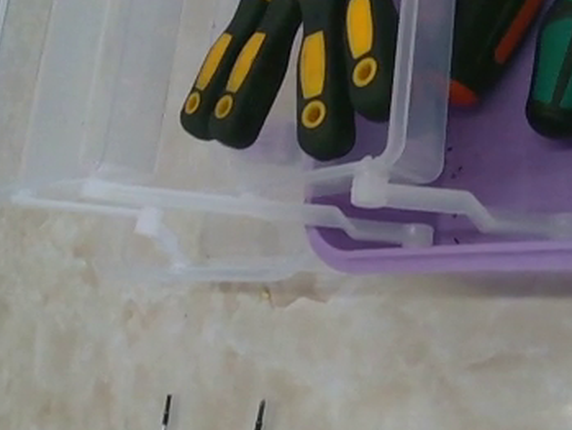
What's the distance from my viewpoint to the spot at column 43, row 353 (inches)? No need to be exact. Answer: 19 inches
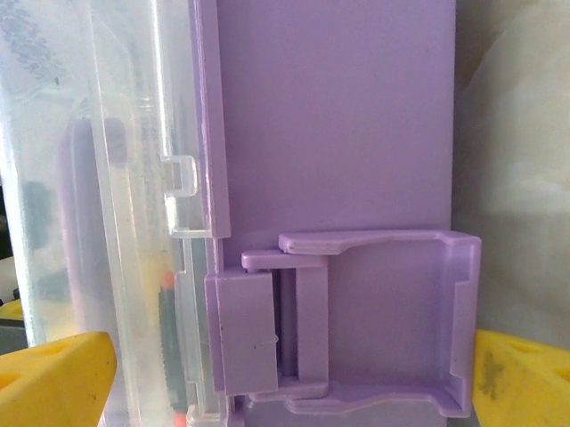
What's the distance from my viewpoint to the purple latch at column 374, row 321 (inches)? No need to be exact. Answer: 3 inches
